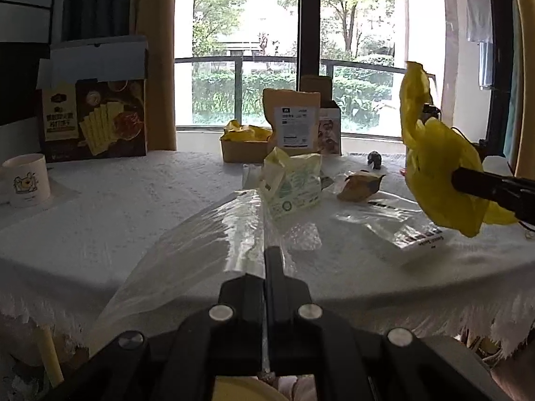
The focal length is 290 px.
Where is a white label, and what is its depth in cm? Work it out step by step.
Location: (291, 121)
Edges: (295, 148), (296, 107)
Size in pixels = √((296 - 295)² + (148 - 107)²) = 41 px
Real size ≈ 9.6 cm
Depth = focal length · real size / size in pixels = 290 · 9.6 / 41 = 67.9 cm
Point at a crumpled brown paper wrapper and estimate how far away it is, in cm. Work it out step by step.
Location: (360, 185)
Edges: (358, 202), (363, 171)
Size in pixels = √((363 - 358)² + (202 - 171)²) = 31 px
Real size ≈ 5.3 cm
Depth = focal length · real size / size in pixels = 290 · 5.3 / 31 = 49.6 cm
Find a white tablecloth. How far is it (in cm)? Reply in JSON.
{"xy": [121, 206], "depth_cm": 45.5}
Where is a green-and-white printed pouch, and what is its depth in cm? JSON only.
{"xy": [294, 183], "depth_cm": 43.0}
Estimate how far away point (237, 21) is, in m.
2.23
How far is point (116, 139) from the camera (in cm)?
72.4
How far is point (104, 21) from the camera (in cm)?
70.0
